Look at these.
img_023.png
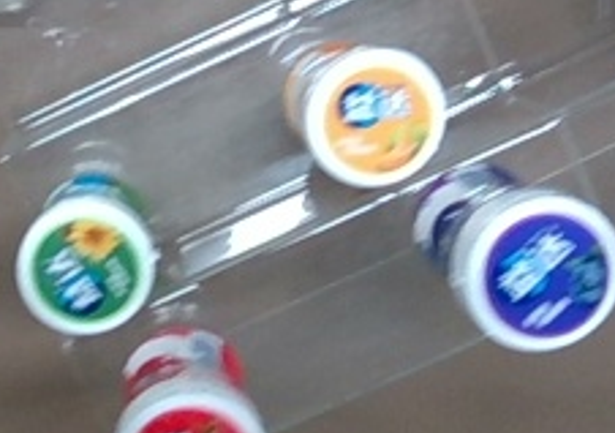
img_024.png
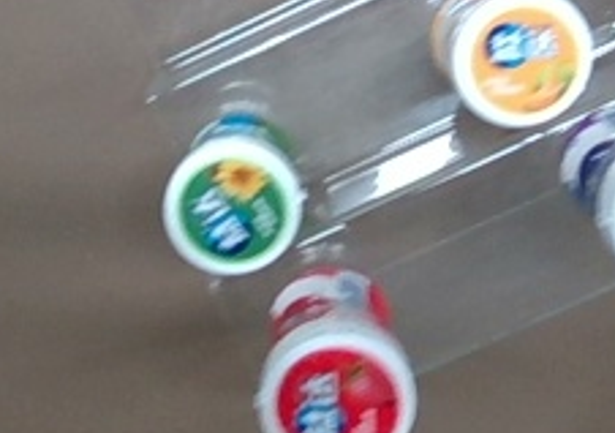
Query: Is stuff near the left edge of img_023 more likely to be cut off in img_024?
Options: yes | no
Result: no
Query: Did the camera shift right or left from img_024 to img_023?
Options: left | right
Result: right
